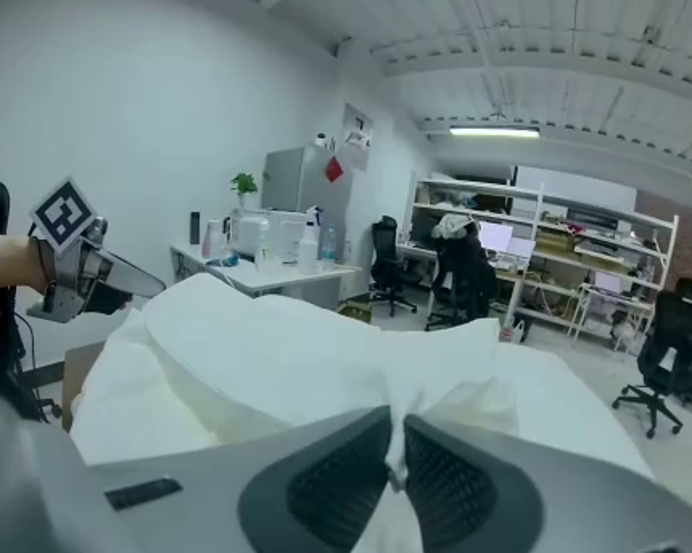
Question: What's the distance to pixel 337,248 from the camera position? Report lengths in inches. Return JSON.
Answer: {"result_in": 80.1}

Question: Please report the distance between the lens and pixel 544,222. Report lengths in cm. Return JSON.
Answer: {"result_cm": 247.8}

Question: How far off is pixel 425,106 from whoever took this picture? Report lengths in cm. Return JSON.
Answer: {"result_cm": 306.4}

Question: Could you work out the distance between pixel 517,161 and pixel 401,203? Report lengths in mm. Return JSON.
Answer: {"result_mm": 2003}

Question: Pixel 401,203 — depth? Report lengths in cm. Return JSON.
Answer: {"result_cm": 360.5}

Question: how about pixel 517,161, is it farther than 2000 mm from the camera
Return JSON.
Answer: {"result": true}

